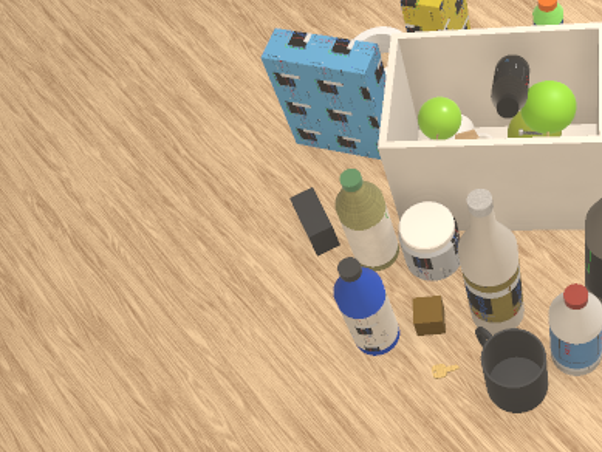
1. What's the range from the camera to the block @ (314, 222)? Use m.
The block @ (314, 222) appears at a camera distance of 1.51 m.
2. Tell me the distance from the camera to the bottle @ (365, 222). Use m.
The camera is separated from the bottle @ (365, 222) by 1.39 m.
3. Of point (530, 155) and point (321, 130), which is a longer way from the camera?
Between point (530, 155) and point (321, 130), the more distant from the lens is point (321, 130).
4. What depth would a depth sensor at the camera report for point (482, 248)? Use m.
Judging by eye, point (482, 248) is 1.23 m from the camera.
5. I'm trying to tell which is farther from the camera, point (325, 214) or point (253, 84).
Given point (325, 214) and point (253, 84), the farther one from the lens is point (253, 84).
6. Compute the depth of point (359, 438) in camera coordinates. Use m.
The camera's distance to point (359, 438) comes out to 1.37 m.
7. What's the 3D distance the block @ (314, 222) to the bottle @ (365, 222)? Use m.
The distance of the block @ (314, 222) from the bottle @ (365, 222) is about 0.14 m.
8. Looking at this photo, what's the depth of point (451, 273)? Use m.
From the viewpoint of this photo, point (451, 273) is 1.46 m away.
